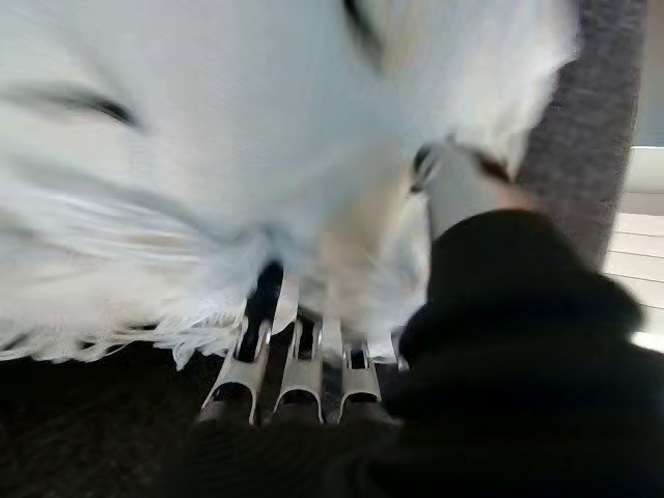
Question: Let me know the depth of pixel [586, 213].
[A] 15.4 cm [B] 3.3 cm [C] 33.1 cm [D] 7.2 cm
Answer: C

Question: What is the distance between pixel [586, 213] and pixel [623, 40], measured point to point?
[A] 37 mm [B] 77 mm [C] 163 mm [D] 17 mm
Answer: C

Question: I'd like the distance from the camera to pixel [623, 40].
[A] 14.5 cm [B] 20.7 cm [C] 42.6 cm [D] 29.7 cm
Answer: D

